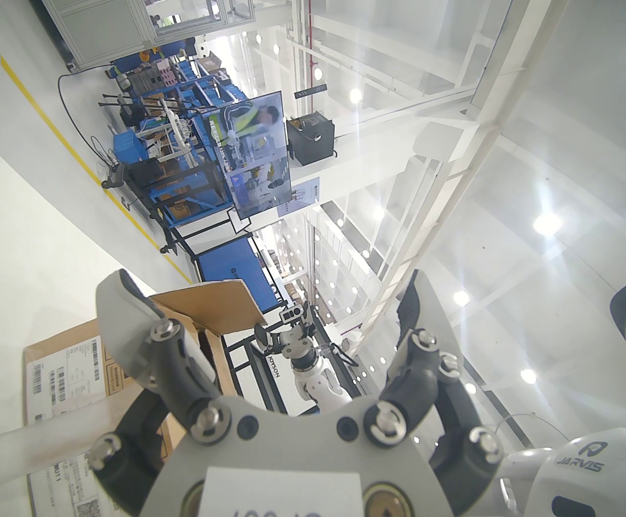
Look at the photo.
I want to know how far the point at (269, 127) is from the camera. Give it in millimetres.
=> 2485 millimetres
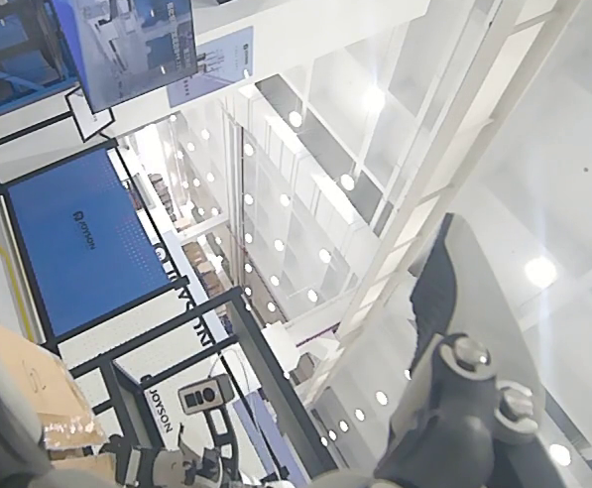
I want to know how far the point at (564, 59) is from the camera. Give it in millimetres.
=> 6074 millimetres
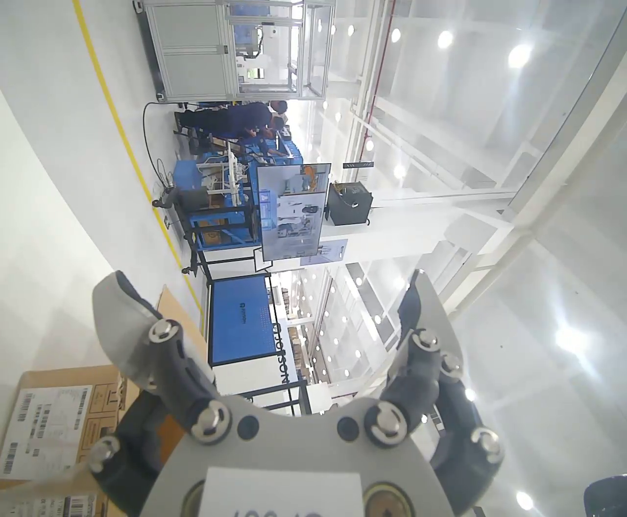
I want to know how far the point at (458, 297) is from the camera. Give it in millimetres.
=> 6391 millimetres
